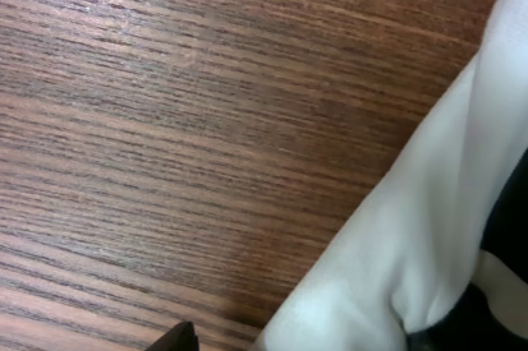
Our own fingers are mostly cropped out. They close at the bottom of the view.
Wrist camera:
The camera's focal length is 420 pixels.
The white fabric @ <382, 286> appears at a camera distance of 9 cm.
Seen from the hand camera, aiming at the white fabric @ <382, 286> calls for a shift up.
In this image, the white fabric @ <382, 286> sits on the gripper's right.
